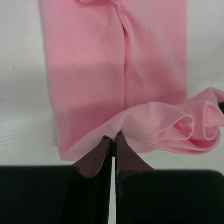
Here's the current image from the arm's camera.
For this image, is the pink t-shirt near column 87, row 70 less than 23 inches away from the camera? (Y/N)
Y
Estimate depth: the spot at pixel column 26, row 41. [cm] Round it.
approx. 22 centimeters
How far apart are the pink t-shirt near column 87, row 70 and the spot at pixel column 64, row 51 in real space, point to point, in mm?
approx. 37 millimeters
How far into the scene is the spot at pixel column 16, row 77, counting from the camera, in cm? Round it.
approx. 22 centimeters
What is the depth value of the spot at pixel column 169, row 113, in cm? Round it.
approx. 16 centimeters
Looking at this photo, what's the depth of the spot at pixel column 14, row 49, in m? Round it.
approx. 0.22 meters
